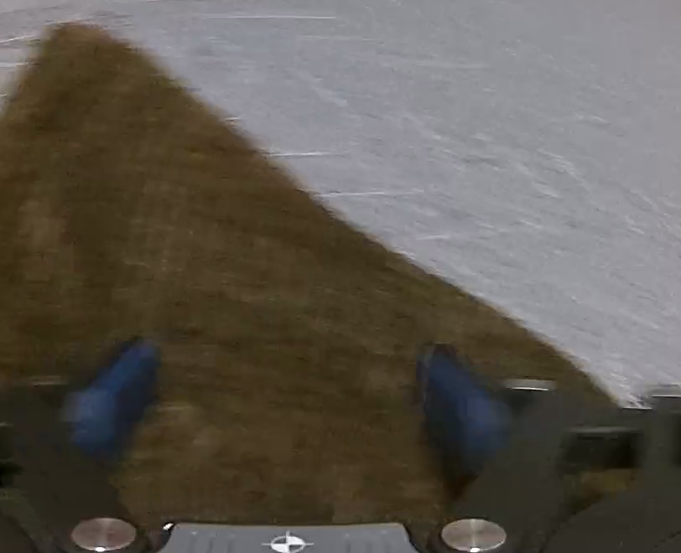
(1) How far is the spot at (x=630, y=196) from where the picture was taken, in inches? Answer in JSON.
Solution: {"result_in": 13.0}
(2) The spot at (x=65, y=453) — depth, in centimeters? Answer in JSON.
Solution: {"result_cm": 7.5}
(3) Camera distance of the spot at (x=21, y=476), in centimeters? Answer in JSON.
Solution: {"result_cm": 6.8}
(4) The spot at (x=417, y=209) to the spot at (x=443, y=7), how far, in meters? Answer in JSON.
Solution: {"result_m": 0.265}
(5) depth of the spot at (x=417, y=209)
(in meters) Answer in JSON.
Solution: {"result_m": 0.284}
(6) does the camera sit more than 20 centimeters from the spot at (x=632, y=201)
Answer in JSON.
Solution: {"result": true}
